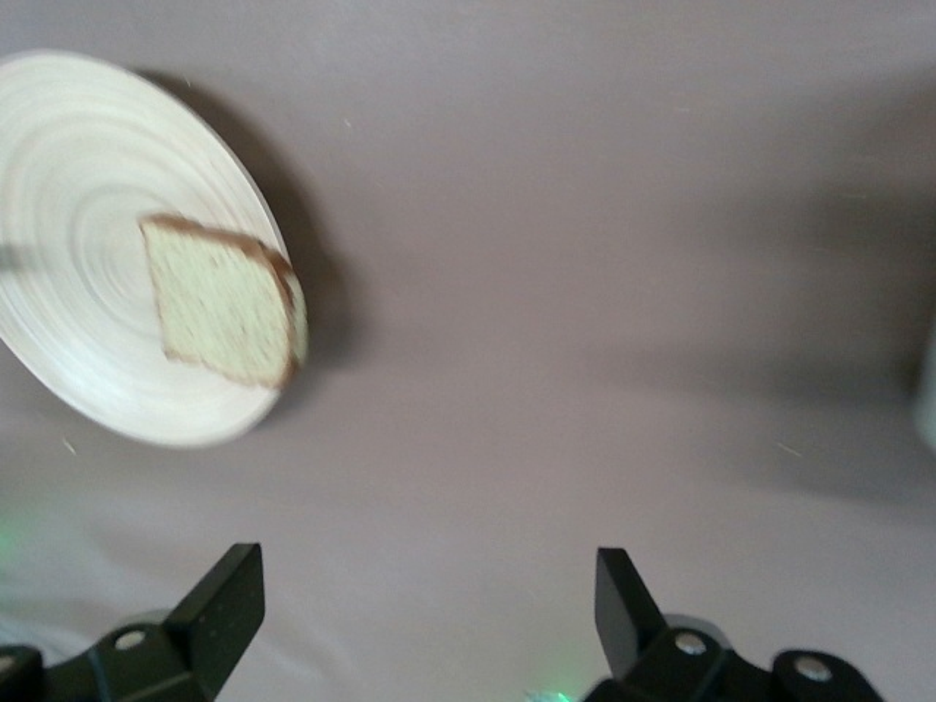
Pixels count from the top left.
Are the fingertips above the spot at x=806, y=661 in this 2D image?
Yes.
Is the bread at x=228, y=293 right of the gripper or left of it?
Left!
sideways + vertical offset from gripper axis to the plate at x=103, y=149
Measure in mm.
Move the gripper 254 millimetres left and 178 millimetres up.
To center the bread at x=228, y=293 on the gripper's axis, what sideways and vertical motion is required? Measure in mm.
The sideways and vertical offset from the gripper's axis to the bread at x=228, y=293 is 168 millimetres left and 74 millimetres up.
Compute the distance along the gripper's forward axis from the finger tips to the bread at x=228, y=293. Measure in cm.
26.9 centimetres ahead.
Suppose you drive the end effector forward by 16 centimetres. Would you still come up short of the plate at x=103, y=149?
Yes
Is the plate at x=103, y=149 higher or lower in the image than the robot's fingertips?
The plate at x=103, y=149 is higher in the image.
